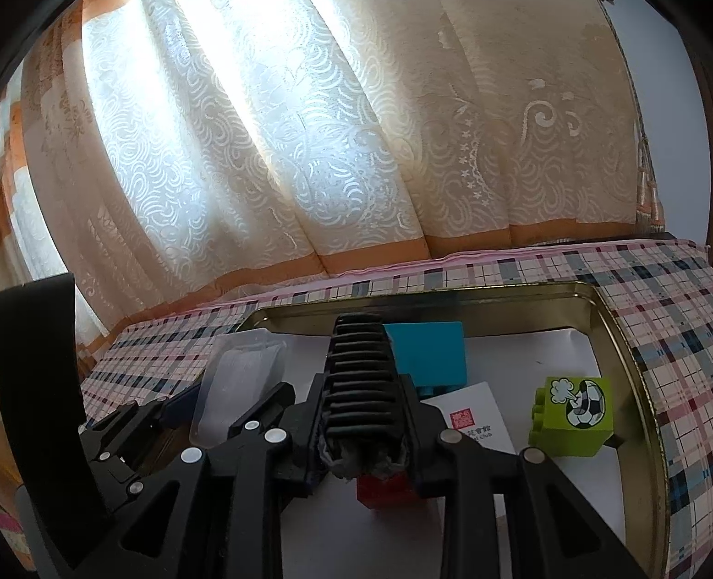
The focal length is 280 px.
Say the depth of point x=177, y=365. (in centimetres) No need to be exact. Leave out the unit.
32
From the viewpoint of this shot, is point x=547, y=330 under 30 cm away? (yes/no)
Yes.
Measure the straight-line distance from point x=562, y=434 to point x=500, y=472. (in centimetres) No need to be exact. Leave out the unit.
6
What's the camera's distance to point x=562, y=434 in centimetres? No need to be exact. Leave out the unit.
9
